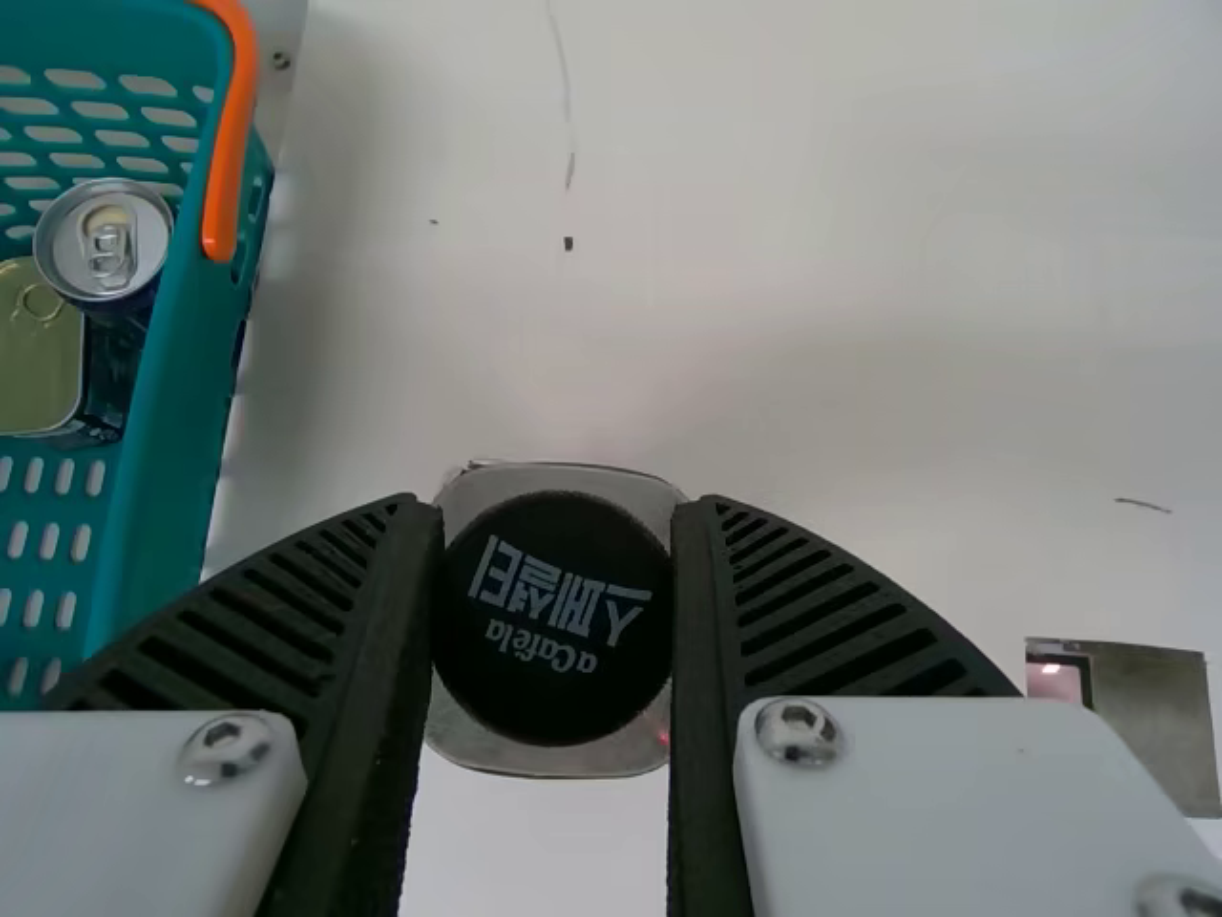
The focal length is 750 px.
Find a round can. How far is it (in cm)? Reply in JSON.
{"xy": [104, 234], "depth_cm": 29.7}
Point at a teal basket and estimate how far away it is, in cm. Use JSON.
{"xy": [111, 85], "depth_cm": 33.5}
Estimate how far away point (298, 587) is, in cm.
9.7
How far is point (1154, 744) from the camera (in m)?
0.277
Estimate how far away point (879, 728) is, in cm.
6.8
